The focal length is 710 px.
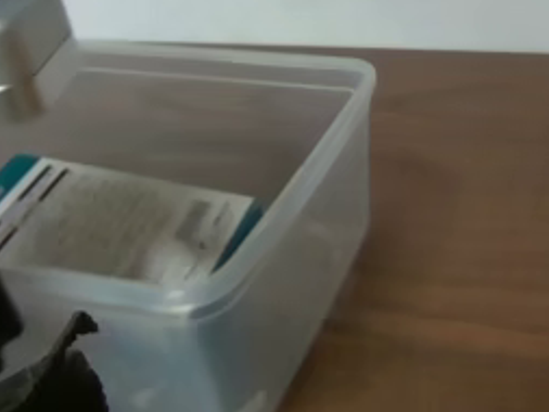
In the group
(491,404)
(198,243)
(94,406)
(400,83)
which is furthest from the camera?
(400,83)

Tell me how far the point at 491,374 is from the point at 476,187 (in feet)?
0.486

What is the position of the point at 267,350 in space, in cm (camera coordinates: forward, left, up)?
(29.0, 0.1, -5.6)

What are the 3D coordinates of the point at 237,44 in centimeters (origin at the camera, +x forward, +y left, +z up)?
(66.8, 3.2, 15.1)

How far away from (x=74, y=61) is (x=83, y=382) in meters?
0.115

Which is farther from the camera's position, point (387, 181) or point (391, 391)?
point (387, 181)

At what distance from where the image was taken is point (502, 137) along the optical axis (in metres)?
0.467

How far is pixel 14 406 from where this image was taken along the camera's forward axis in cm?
8.6

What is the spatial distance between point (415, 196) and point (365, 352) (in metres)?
0.129

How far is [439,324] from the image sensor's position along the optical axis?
0.336 meters

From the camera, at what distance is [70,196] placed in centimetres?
37.2

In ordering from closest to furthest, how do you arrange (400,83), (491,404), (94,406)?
(94,406) → (491,404) → (400,83)

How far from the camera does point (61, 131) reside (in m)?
0.451

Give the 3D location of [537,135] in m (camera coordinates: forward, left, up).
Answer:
(0.463, -0.181, 0.048)

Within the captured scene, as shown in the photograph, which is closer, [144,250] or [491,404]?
[491,404]

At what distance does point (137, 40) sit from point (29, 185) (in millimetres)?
345

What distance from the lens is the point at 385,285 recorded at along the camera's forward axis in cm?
36.5

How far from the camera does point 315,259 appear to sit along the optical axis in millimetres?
311

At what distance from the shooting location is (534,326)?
32.3 cm

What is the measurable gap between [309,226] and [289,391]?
0.081m

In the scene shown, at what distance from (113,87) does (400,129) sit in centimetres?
19.3

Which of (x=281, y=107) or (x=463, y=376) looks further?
(x=281, y=107)

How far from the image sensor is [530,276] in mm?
351
